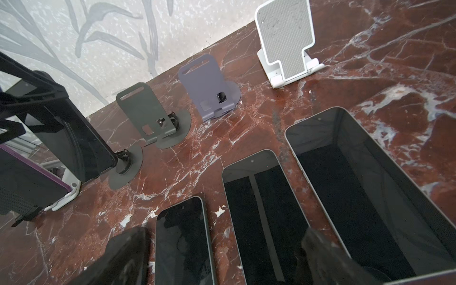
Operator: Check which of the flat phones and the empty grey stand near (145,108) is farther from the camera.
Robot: the empty grey stand
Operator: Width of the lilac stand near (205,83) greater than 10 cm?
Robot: no
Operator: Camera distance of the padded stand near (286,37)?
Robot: approximately 21 cm
